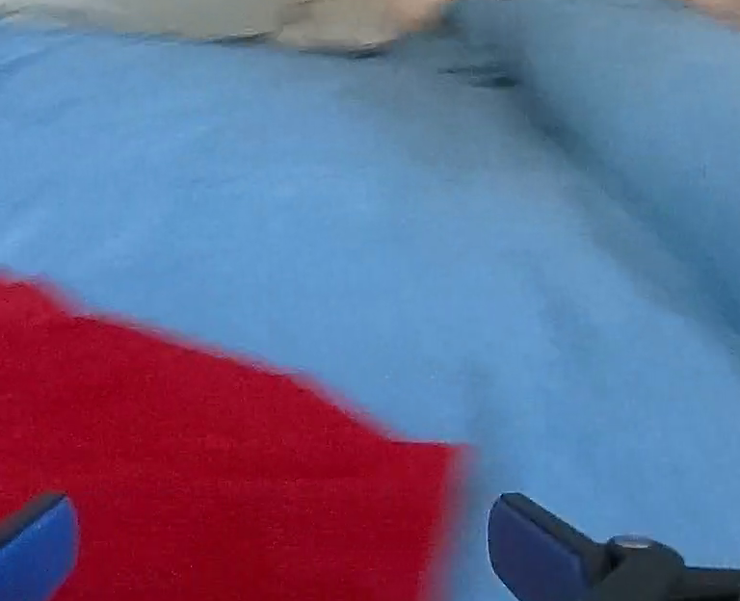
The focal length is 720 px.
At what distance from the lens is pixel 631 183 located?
1.882ft

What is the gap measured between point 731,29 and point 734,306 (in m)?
0.31

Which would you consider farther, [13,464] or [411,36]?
[411,36]

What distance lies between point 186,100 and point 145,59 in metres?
0.24

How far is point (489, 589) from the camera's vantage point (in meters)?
0.20

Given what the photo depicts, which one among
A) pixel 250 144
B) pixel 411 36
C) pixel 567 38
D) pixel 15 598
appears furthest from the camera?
pixel 411 36

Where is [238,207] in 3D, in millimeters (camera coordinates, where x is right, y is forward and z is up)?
(-80, 436, 58)

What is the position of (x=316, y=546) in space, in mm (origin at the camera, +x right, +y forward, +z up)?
(-14, 198, -70)

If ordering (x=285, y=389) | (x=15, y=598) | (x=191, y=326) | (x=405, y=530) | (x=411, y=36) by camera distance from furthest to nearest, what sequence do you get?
(x=411, y=36) → (x=191, y=326) → (x=285, y=389) → (x=405, y=530) → (x=15, y=598)

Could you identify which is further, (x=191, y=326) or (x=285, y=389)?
(x=191, y=326)

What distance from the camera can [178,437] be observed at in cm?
22.8

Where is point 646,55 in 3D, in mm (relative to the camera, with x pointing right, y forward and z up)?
(259, 607, 227)

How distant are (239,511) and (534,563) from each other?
0.381 ft

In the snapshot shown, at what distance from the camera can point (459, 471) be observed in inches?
9.54

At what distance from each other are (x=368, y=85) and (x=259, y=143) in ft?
1.17

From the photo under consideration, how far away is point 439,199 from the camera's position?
0.51 meters

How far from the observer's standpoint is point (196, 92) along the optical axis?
2.317ft

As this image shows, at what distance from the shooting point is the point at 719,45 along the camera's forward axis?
526 millimetres

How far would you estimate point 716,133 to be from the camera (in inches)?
17.96

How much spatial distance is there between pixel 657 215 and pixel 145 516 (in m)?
0.45

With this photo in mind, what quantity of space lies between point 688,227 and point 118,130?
0.44 meters

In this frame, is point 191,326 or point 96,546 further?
point 191,326

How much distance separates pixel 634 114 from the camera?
0.58m
